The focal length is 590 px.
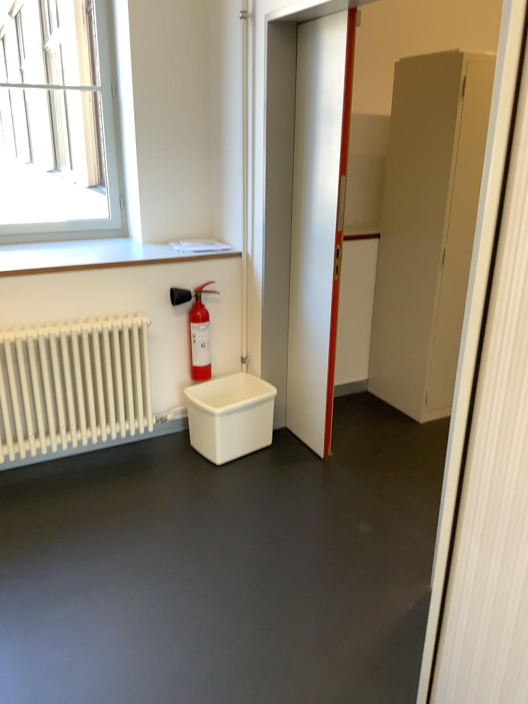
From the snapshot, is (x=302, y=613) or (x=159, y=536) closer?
(x=302, y=613)

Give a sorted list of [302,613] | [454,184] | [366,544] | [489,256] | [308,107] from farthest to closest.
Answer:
1. [454,184]
2. [308,107]
3. [366,544]
4. [302,613]
5. [489,256]

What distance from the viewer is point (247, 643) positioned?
6.11 feet

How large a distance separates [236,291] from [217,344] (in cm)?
30

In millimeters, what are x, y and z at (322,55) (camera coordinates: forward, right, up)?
(2492, 250, 1229)

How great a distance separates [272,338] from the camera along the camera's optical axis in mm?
3023

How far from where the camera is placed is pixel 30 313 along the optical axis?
2.68m

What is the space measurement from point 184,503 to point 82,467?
60 centimetres

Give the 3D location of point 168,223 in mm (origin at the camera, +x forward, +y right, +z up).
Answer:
(3312, -537, 686)

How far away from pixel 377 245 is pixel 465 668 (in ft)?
8.29

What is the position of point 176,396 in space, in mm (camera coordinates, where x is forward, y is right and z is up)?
(3029, -449, -267)

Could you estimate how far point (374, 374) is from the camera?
3.62 m

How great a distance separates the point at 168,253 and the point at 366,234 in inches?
51.6

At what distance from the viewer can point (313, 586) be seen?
2109 millimetres

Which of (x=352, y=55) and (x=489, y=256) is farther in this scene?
(x=352, y=55)

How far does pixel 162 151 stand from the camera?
125 inches

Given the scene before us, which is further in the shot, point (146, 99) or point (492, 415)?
point (146, 99)

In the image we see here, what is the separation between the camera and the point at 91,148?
3.31 meters

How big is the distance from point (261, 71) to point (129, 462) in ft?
6.37

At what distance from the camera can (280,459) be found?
2947mm

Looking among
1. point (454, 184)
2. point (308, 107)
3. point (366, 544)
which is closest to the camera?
point (366, 544)

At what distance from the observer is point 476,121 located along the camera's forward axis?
8.95 ft

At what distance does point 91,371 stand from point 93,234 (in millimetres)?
995
